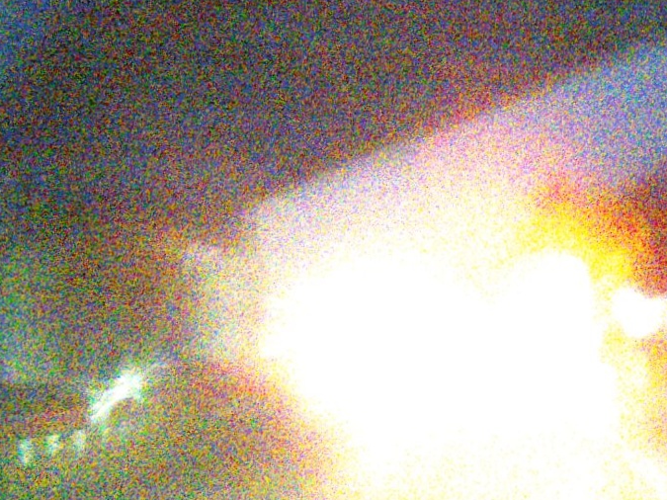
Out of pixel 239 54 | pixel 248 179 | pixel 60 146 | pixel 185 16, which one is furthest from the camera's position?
pixel 248 179

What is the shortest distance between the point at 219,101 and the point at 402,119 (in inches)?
144

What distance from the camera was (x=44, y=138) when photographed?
33538 millimetres

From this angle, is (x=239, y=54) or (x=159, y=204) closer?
(x=239, y=54)

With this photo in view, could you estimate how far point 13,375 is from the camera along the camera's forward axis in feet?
128

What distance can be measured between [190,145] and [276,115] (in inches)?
139

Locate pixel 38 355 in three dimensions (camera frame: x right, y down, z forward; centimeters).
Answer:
(-692, 240, 3904)

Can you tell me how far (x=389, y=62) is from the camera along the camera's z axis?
28.4 meters

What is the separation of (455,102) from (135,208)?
1583cm

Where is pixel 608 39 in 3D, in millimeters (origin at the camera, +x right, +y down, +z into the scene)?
(4184, -3079, 24251)

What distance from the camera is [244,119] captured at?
31250 mm

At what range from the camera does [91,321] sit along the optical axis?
54643 millimetres

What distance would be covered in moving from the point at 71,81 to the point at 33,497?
13.5 meters

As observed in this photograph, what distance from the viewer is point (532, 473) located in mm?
23499

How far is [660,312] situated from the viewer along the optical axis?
5420cm

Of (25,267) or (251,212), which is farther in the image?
(251,212)

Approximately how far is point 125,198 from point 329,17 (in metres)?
18.8

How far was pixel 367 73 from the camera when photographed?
28.4m

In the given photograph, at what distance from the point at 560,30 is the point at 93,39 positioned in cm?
758

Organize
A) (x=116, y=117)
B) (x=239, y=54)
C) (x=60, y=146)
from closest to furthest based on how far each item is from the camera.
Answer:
(x=239, y=54) → (x=116, y=117) → (x=60, y=146)

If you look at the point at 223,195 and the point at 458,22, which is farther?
the point at 223,195

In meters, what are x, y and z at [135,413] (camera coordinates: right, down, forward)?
(-3.19, 2.55, 26.55)

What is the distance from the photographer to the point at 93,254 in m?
54.8
